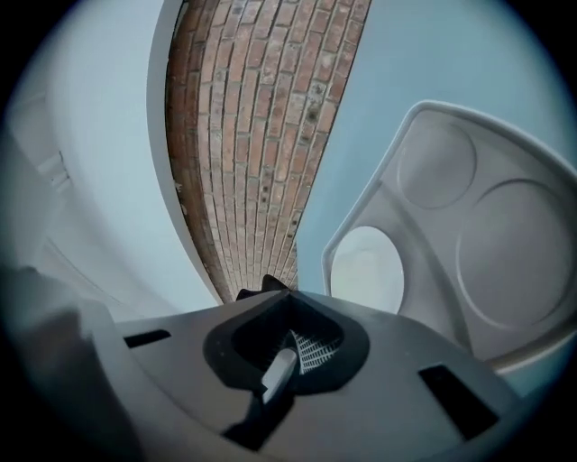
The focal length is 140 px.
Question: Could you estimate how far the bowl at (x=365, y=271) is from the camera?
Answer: 17.3 centimeters.

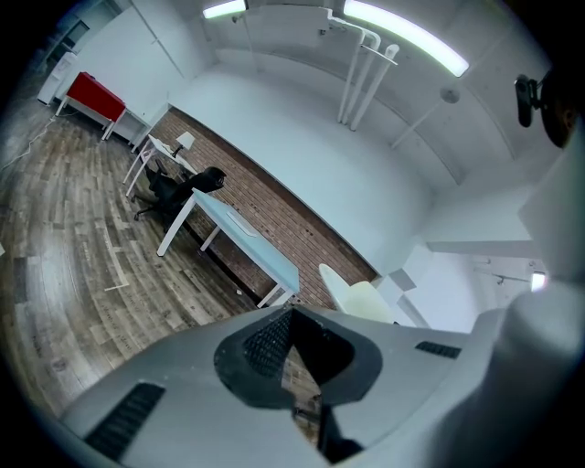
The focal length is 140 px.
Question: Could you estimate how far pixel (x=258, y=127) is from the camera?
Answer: 175.0 centimeters.

